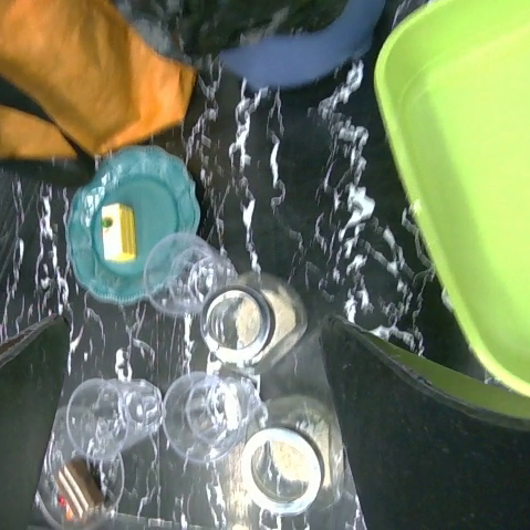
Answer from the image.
The straight-line distance between the gripper tips and the bag at (31, 79) is 406 mm.
In this image, the lime-green tray at (464, 70) sits on the gripper's right.
Moving straight along its axis, the tool tip reaches the level of the lime-green tray at (464, 70) after 349 mm.
